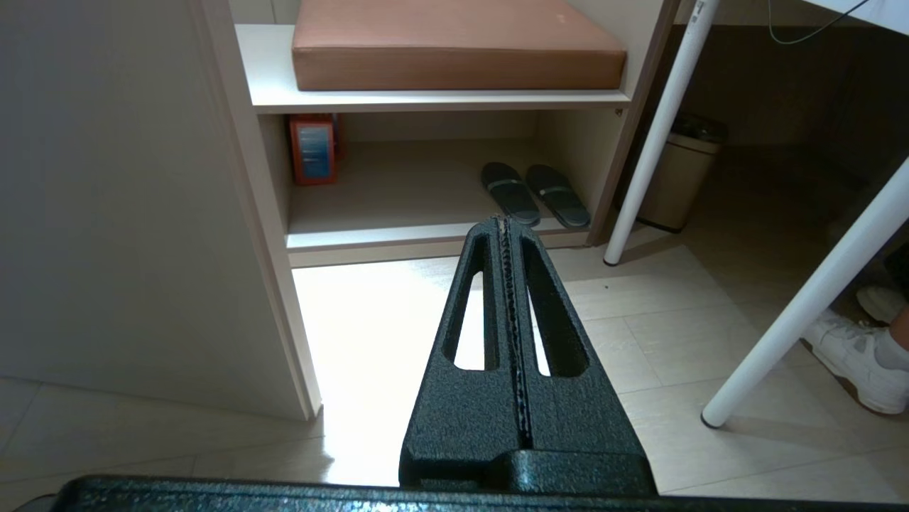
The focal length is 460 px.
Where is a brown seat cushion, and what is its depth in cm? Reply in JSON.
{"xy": [371, 43], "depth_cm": 87.4}
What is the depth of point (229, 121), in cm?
45.9
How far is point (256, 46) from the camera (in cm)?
105.7
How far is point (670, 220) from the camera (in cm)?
135.7
